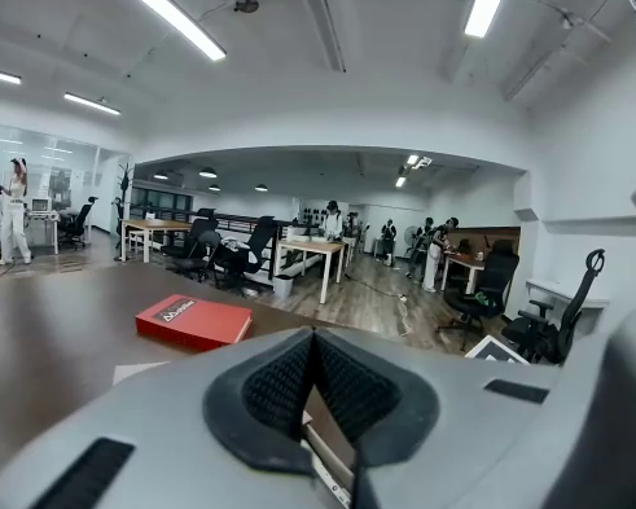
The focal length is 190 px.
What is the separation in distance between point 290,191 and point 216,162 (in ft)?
7.56

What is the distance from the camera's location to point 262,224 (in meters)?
2.59

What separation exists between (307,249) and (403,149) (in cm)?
174.5

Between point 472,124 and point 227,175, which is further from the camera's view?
point 227,175

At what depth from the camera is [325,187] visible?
4.94 m

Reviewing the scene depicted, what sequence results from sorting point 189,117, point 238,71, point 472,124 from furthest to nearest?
1. point 189,117
2. point 238,71
3. point 472,124

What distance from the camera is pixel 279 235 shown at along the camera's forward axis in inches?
109.52

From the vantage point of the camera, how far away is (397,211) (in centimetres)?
510.7

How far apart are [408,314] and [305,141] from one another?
2.68 meters

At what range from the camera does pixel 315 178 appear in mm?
4848

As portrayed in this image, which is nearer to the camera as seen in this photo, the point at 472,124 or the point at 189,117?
the point at 472,124

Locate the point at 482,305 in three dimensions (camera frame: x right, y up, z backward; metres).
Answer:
(1.707, -0.559, -1.697)

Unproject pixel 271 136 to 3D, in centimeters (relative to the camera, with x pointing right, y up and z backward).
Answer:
(-67.2, 171.1, -248.2)

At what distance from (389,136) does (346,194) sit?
2951 millimetres

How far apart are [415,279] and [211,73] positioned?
19.090ft

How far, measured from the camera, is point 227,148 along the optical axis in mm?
2696

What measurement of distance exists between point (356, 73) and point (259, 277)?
3.29 meters

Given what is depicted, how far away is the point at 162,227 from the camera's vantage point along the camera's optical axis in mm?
2415

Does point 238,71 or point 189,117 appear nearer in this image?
point 238,71

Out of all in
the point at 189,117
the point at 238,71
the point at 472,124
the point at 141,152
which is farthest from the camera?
the point at 141,152

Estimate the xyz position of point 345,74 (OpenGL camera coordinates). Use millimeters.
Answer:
(414, 2492, -2060)

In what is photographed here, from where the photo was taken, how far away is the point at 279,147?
251.3 cm

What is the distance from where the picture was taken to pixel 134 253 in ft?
9.39
